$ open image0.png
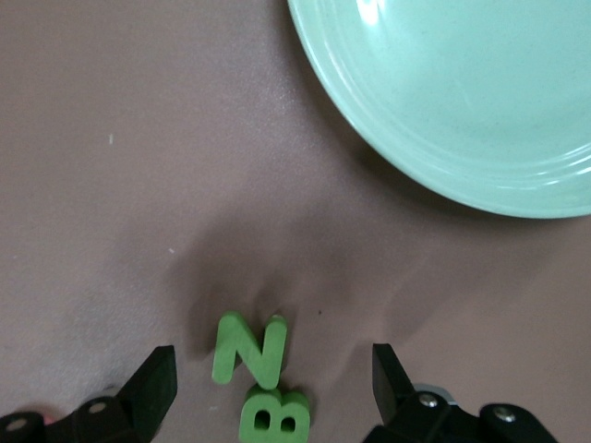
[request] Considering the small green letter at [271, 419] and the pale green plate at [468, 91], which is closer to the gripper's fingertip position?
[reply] the small green letter
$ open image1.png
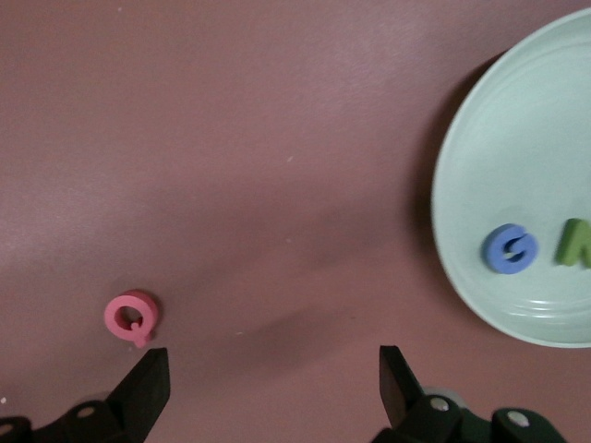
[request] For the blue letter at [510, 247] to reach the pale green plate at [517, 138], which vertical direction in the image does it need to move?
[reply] up
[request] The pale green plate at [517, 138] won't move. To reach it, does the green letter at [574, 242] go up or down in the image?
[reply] up
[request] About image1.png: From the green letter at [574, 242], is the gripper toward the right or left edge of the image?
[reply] left
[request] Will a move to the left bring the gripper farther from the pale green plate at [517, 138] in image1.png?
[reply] yes
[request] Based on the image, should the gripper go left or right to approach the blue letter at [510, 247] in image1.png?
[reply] right
